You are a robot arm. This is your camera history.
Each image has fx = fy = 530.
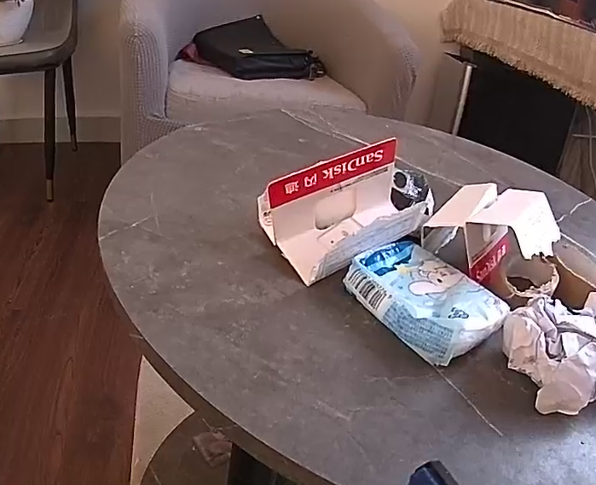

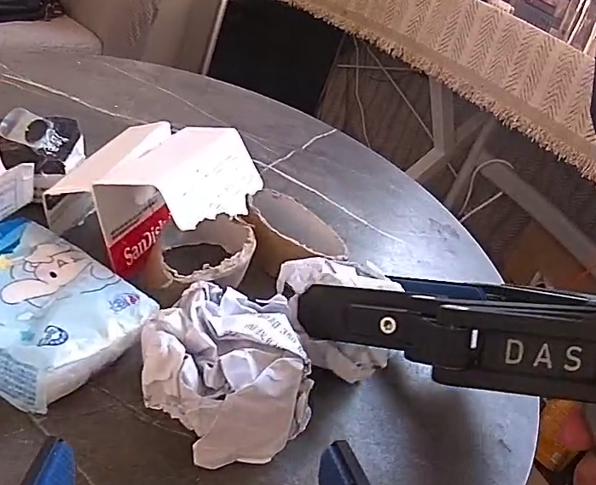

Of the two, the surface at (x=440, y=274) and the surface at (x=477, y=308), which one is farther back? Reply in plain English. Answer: The surface at (x=440, y=274), by depth.
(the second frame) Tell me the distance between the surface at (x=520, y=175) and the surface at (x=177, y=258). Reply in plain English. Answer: The distance is about 1105 mm.
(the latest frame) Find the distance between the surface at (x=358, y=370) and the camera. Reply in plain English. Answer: 195 mm or so.
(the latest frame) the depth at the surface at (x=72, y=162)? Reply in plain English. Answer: Looks like 228 mm.
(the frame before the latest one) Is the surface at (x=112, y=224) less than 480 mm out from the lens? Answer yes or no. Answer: Yes
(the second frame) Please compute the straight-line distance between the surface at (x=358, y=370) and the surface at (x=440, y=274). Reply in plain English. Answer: Just about 138 mm.
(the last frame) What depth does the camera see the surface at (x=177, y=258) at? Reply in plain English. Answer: 229 mm or so.
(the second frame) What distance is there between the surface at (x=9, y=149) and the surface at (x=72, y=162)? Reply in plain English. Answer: They're about 31 mm apart.
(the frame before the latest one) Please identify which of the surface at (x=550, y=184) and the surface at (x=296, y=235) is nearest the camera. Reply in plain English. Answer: The surface at (x=296, y=235) is closer to the camera.
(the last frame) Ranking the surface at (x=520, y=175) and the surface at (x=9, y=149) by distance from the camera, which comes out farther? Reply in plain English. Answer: The surface at (x=520, y=175), it's more distant.
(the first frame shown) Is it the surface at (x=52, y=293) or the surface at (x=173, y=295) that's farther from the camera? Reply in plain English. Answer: The surface at (x=52, y=293) is the more distant one.
